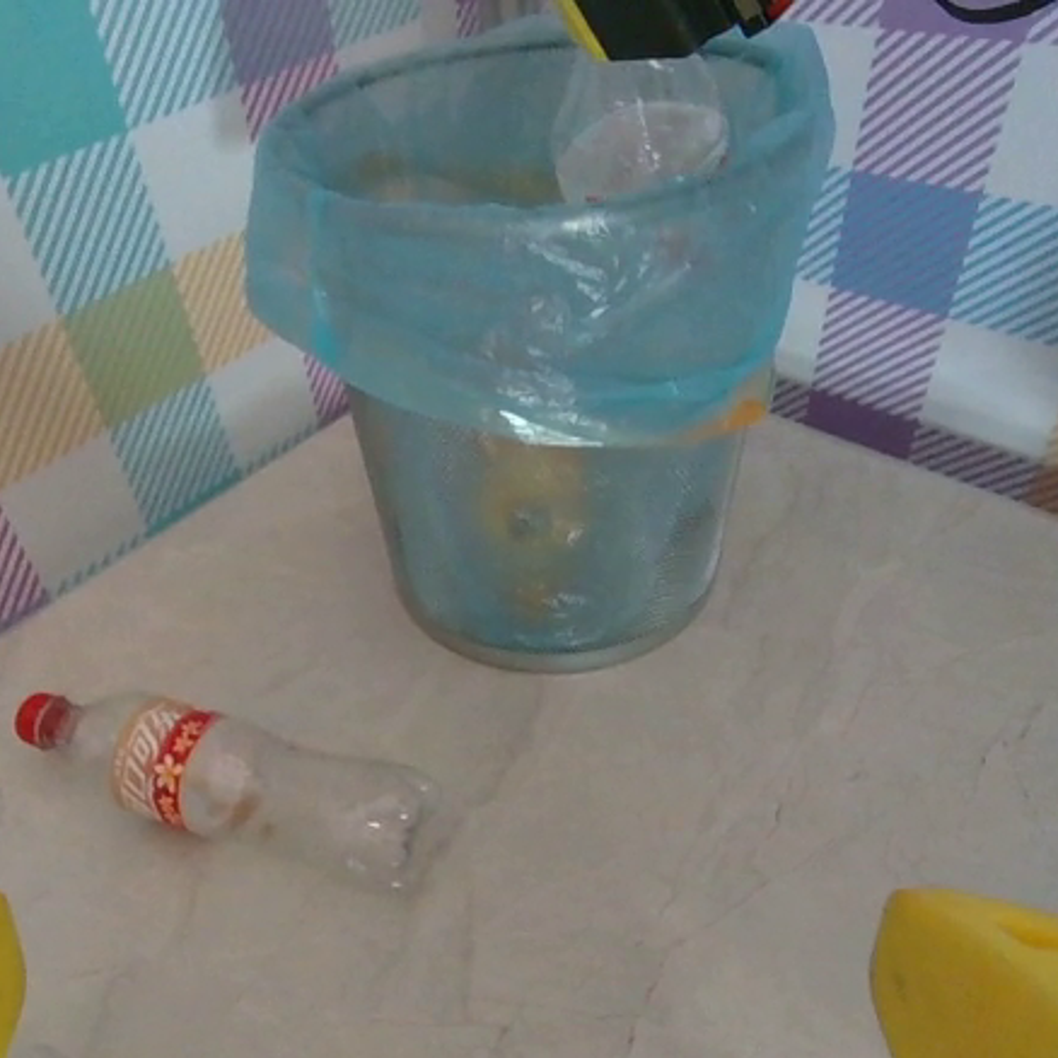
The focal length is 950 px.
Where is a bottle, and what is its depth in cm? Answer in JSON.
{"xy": [187, 766], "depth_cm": 46.8}
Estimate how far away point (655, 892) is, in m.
0.45
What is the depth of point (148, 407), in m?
0.68
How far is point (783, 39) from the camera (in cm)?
45.8
